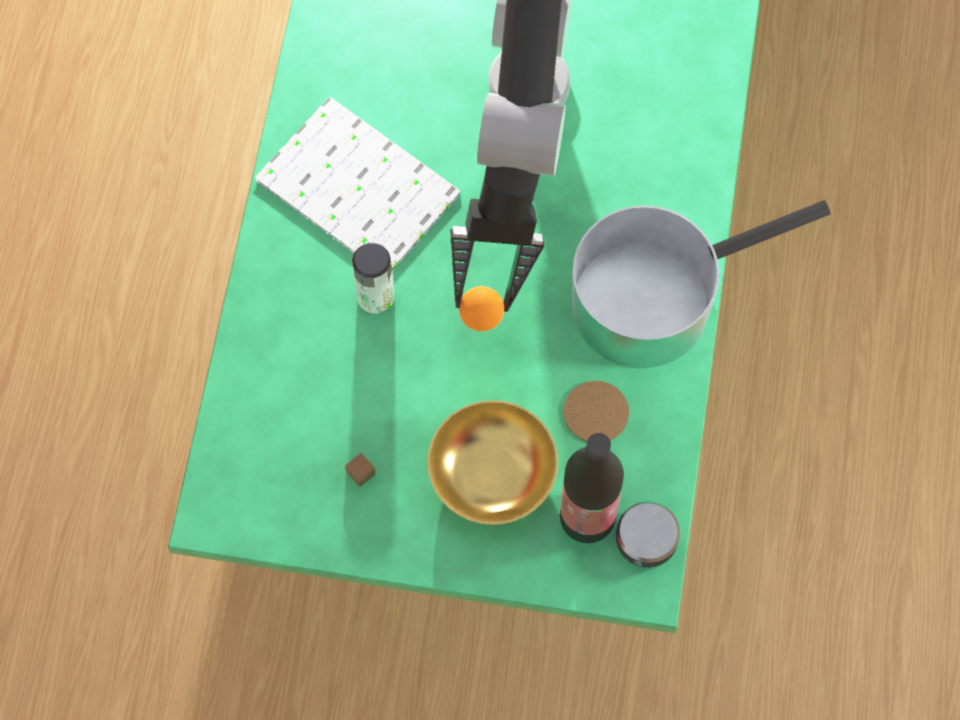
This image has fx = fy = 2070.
is the book at 357,183 further away than 6 m from cam
No

distance camera the can at 647,534
In m, please. Roughly is fine.
Roughly 2.8 m

depth check: the bottle at 591,491 beyond point 796,111?
No

How far into the scene is point 485,46, counting from the camera (m)? Roughly is fine.
Roughly 3.1 m

How much distance lies between the book at 357,183 and the can at 647,534, point to point (m)? Roughly is fine.
Roughly 0.7 m

Find the depth of point 615,260. In m, please. Roughly is fine.
Roughly 3.0 m

